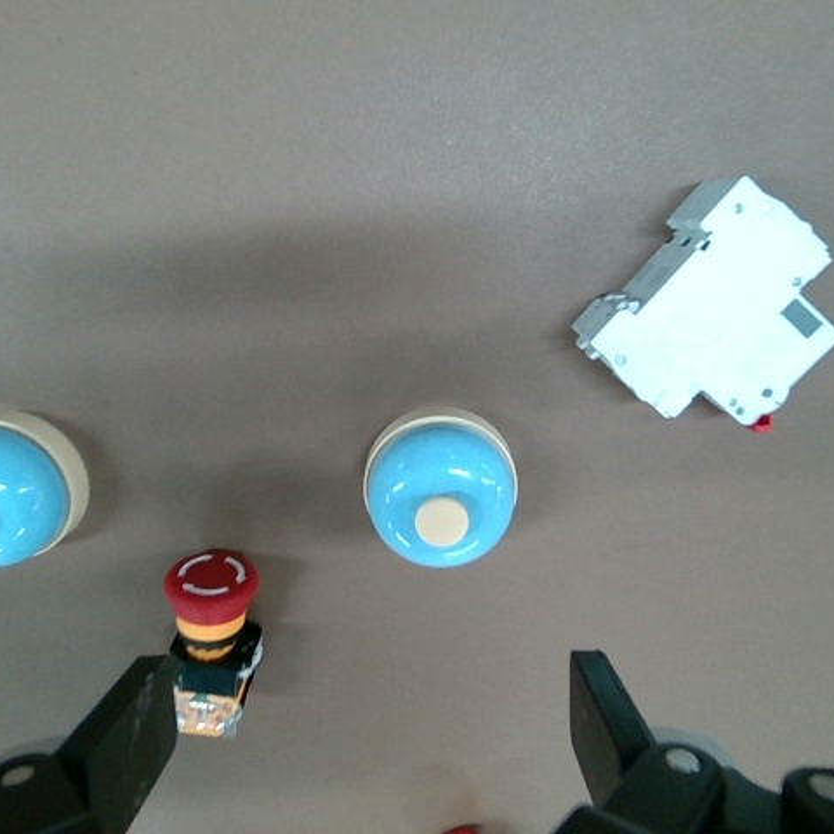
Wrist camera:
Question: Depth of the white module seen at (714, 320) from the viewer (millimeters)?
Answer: 231mm.

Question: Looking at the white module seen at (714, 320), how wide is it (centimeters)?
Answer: 7.8cm.

